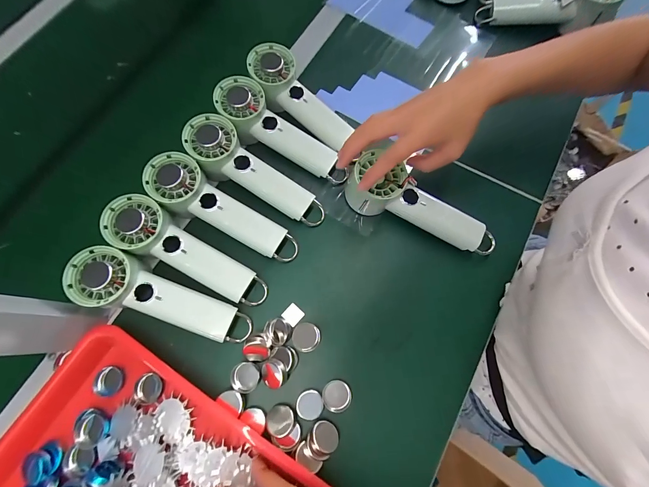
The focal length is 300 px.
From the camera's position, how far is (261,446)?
0.971ft

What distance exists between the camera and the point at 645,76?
0.316m

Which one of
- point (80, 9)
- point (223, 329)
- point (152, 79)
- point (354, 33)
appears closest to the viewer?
point (223, 329)

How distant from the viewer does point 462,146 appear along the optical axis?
1.031ft

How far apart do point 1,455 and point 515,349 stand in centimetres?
53.5

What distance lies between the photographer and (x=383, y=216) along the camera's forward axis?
392 millimetres

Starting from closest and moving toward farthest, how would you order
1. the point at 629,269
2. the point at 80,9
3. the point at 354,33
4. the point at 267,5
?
the point at 629,269 < the point at 354,33 < the point at 267,5 < the point at 80,9

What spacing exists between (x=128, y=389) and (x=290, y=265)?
0.225 m

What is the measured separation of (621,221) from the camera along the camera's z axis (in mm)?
206

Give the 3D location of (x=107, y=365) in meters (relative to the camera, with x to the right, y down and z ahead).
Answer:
(-0.246, 0.138, 0.336)

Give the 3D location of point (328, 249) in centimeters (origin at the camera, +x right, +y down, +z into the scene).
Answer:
(0.5, 0.8, 38.4)

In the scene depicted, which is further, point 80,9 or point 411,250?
point 80,9

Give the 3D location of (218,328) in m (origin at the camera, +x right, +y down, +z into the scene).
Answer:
(-0.119, 0.095, 0.334)

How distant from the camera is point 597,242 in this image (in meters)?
0.211

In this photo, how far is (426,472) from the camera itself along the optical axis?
1.018ft

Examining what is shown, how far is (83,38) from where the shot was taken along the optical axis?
107.6cm

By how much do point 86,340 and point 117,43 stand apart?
1227 millimetres

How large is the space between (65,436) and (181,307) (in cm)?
17.8

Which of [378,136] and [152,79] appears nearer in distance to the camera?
[378,136]

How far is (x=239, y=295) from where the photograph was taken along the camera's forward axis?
34.6cm

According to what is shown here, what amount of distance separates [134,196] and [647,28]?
566 millimetres

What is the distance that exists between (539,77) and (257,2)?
61.7 cm

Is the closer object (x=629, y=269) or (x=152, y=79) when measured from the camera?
(x=629, y=269)
